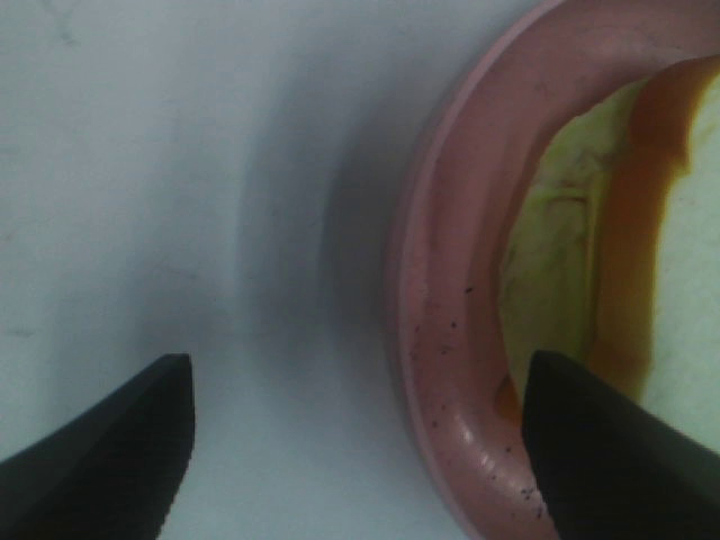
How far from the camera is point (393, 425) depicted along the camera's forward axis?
7.38 inches

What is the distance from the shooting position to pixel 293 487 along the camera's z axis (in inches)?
6.95

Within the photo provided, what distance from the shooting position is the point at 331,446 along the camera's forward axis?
18.0cm

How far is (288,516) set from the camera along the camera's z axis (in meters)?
0.18

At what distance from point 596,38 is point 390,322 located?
0.376 ft

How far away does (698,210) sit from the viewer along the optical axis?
0.16 metres

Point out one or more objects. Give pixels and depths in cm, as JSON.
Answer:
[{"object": "bare white table", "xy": [168, 168], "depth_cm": 15.8}, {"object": "sandwich", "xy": [630, 201], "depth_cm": 15.8}]

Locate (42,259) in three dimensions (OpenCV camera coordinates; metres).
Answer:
(-0.084, 0.003, 0.149)

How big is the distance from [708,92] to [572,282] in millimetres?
64

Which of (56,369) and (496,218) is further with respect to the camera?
(496,218)

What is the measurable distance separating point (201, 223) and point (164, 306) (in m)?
0.03

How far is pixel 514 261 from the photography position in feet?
0.58

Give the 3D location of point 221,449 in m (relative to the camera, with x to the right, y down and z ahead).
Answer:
(-0.041, 0.060, 0.168)

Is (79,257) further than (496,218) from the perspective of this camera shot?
No

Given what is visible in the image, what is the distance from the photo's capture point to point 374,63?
178 millimetres

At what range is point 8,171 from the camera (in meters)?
0.14

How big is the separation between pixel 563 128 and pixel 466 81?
0.04 meters

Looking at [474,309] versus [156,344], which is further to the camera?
[474,309]
